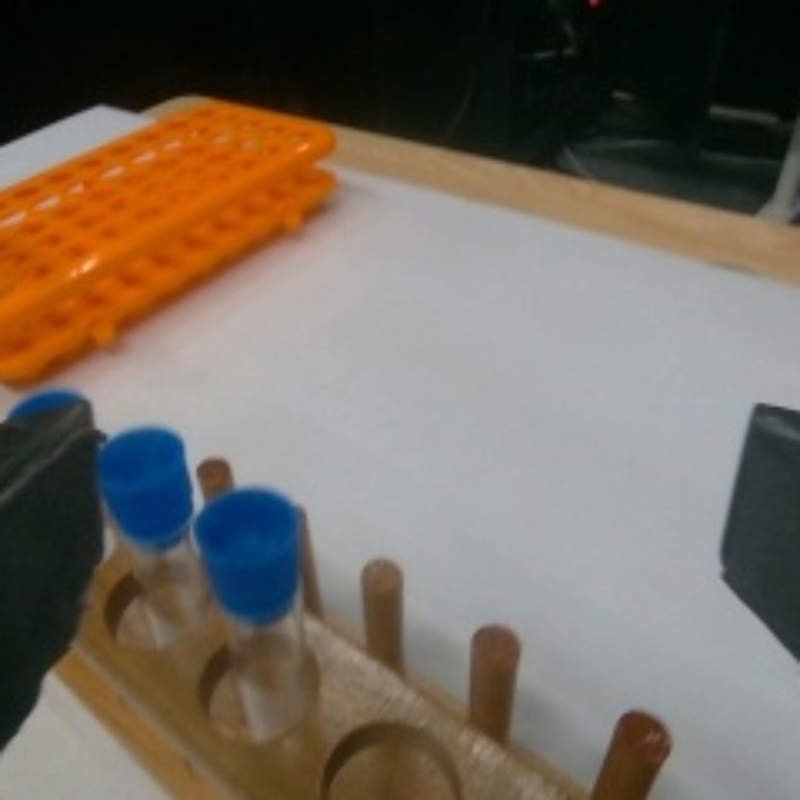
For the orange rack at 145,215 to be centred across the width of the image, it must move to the right.
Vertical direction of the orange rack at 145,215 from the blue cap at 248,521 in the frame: up
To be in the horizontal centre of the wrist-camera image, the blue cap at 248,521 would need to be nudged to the right.
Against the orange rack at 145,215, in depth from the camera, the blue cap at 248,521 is closer.
